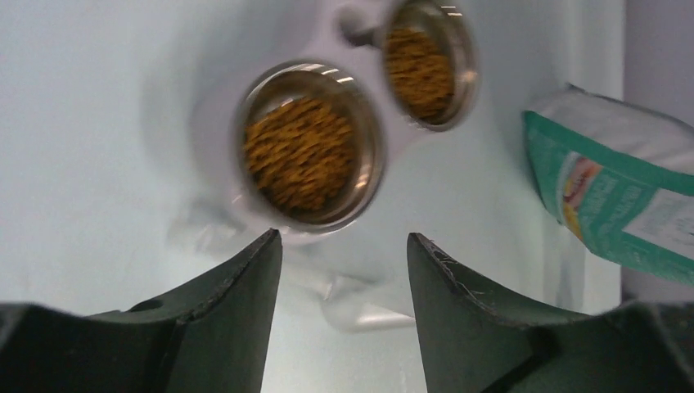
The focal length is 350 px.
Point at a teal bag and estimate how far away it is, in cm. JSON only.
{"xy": [610, 151], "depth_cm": 40.8}
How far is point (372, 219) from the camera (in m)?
0.371
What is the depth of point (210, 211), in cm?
28.1
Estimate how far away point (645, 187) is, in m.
0.378
